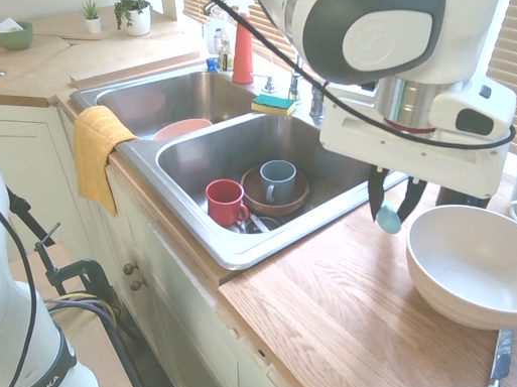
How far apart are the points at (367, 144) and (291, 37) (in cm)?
17.1
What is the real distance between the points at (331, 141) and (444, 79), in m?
0.156
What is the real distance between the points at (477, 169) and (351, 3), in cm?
22.5
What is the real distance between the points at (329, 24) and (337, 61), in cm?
2.9
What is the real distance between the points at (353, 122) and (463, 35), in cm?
14.8
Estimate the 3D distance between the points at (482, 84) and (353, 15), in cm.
17.1
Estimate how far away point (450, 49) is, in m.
0.333
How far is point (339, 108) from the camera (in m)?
0.446
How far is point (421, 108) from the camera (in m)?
0.368
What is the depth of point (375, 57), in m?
0.304
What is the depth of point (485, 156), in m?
0.385
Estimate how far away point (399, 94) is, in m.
0.370
